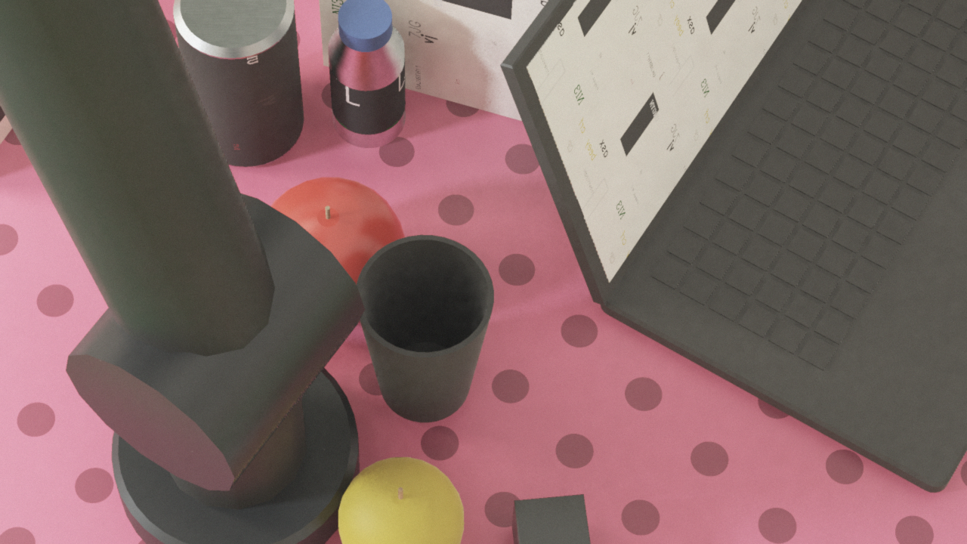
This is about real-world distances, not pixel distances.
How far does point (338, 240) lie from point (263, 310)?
0.173 metres

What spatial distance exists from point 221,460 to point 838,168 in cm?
44.9

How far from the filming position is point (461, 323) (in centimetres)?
127.9

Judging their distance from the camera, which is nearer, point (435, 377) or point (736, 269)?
point (435, 377)

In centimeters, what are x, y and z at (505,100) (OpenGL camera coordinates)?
(1.3, 10.0, -137.4)

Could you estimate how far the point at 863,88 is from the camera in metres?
1.389

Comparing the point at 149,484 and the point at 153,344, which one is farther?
the point at 149,484

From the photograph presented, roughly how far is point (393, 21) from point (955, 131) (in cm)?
33.6

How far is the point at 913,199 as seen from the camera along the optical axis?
1.353 metres

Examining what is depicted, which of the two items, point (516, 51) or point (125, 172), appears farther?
point (516, 51)

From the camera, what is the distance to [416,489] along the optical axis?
3.964 ft

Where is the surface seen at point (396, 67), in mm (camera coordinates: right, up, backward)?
(-49, 115, -1318)

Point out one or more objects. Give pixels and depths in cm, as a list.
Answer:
- bottle (367, 75): 131.1 cm
- laptop (773, 199): 135.1 cm

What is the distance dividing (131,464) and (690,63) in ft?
1.254

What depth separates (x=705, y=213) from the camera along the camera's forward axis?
1.345 m

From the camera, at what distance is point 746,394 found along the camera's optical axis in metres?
1.305

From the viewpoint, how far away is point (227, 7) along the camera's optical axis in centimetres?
127.5

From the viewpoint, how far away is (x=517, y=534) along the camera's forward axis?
4.020ft
